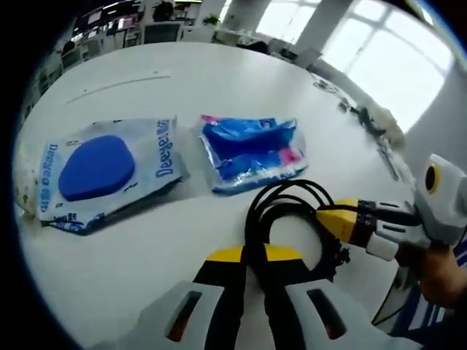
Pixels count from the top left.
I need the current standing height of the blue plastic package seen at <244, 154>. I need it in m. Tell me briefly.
Its top is 0.039 metres up.
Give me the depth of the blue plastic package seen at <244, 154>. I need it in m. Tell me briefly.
I'd estimate 0.174 metres.
